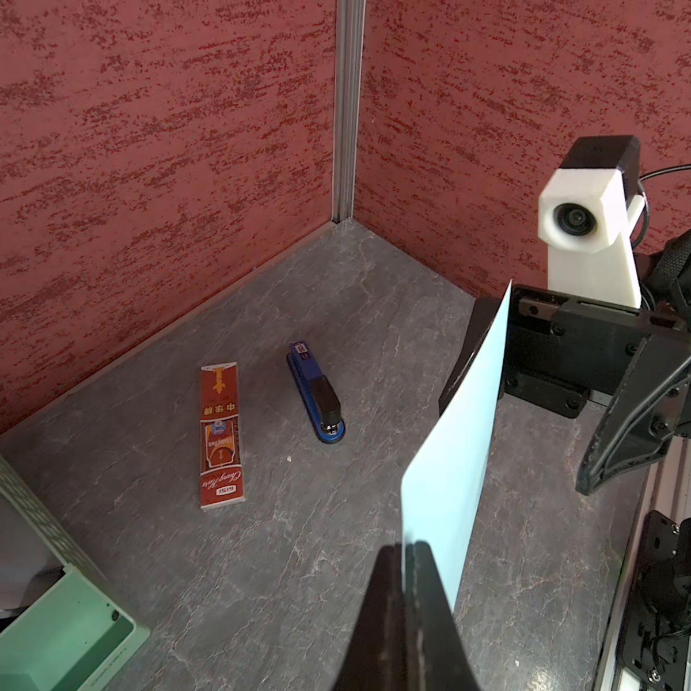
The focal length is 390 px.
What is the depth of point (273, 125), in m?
0.621
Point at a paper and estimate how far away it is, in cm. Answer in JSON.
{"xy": [444, 476], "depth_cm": 11.9}
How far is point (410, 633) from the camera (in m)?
0.069
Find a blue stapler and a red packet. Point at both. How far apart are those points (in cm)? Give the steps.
Blue stapler: at (318, 394), depth ≈ 52.9 cm
Red packet: at (221, 471), depth ≈ 48.3 cm
Difference across the image ≈ 13.8 cm
Depth difference = 52.9 - 48.3 = 4.6 cm
Total distance = sqrt(difference across the image^2 + depth difference^2) = sqrt(13.8^2 + 4.6^2) = 14.5 cm
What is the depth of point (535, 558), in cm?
49.9
